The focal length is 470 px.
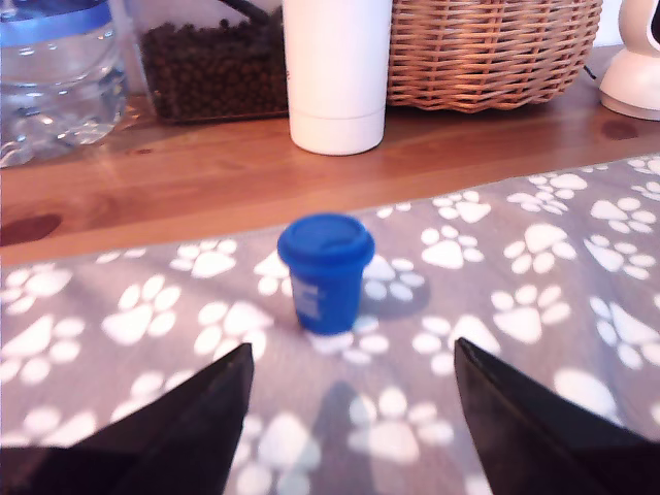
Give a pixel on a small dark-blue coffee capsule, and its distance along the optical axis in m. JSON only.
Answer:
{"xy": [325, 270], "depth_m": 0.156}

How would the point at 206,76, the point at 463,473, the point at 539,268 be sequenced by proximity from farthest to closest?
the point at 206,76
the point at 539,268
the point at 463,473

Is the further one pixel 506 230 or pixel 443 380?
pixel 506 230

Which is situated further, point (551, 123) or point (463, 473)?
point (551, 123)

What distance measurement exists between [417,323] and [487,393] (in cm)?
8.5

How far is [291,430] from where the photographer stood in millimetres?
153

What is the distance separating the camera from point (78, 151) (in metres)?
0.34

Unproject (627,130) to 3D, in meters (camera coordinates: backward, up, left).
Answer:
(-0.360, 0.090, -0.228)

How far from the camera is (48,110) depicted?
12.23 inches

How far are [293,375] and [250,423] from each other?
0.02m

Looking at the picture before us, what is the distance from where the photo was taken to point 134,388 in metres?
0.17

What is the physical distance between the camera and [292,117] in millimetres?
333

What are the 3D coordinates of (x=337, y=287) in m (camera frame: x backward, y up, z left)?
(-0.162, -0.014, -0.003)

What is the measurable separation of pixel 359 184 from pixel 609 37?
500mm

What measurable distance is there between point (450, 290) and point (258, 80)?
0.818 feet

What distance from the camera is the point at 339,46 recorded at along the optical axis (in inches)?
11.27

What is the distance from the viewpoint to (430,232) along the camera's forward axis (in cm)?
24.0

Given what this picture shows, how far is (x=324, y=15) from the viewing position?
27.6 cm
